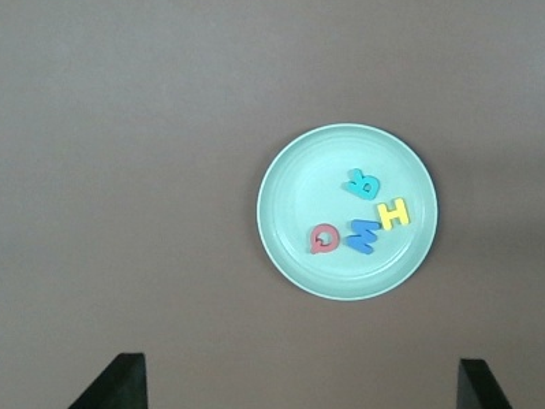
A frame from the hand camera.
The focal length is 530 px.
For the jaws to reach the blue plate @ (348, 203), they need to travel 2 centimeters to the right, 0 centimeters up and 44 centimeters forward.
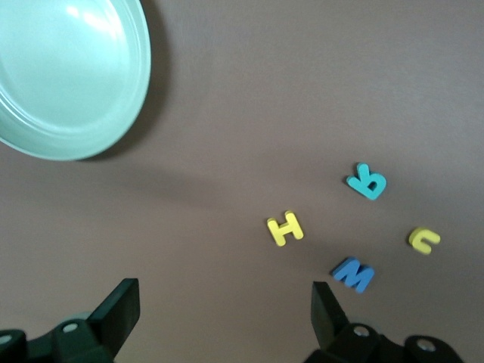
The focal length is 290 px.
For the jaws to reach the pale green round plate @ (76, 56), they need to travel 15 centimeters to the left, 17 centimeters up and 12 centimeters forward.
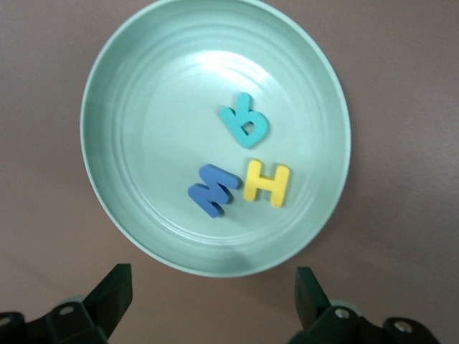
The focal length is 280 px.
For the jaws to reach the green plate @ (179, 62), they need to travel 3 centimeters to the left, 14 centimeters up and 6 centimeters forward.
